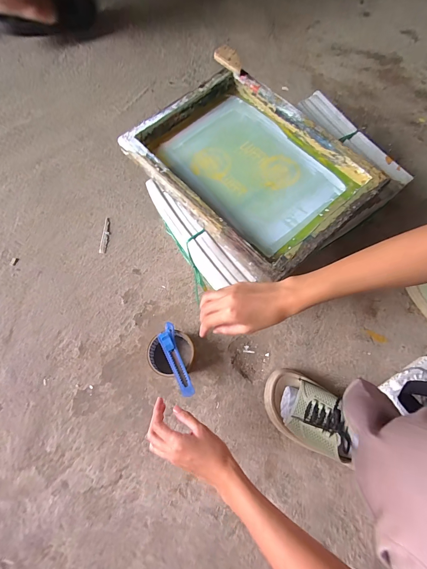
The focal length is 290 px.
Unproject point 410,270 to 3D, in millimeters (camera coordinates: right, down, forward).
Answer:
(223, -16, 324)

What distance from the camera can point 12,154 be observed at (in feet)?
2.296

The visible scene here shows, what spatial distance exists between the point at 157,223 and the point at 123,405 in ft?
1.266

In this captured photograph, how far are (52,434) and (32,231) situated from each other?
423mm

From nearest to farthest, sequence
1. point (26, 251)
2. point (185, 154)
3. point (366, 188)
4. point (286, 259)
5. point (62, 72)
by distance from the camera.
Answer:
1. point (286, 259)
2. point (366, 188)
3. point (185, 154)
4. point (26, 251)
5. point (62, 72)

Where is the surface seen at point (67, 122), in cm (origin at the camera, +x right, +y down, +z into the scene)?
(-38.0, -42.3, 74.4)

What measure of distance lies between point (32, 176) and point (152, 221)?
31.8 centimetres

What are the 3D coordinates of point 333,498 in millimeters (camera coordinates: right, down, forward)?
(203, 364, 484)

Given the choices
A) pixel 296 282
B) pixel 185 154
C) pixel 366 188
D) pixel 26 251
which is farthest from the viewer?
pixel 26 251

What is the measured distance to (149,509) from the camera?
0.472m

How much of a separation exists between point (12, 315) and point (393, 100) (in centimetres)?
114.1

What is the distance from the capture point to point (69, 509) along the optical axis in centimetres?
47.5

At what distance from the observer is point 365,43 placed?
0.933 metres

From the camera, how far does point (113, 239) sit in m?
0.636

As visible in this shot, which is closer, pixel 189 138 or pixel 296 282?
pixel 296 282

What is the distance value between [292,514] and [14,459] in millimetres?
480

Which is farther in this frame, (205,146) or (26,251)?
(26,251)

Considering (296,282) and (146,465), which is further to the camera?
(146,465)

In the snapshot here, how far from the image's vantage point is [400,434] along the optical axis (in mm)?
192

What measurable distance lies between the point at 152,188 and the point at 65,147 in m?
0.358

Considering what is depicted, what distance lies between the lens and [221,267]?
479mm

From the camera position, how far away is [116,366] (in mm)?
549

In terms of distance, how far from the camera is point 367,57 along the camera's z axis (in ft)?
2.955
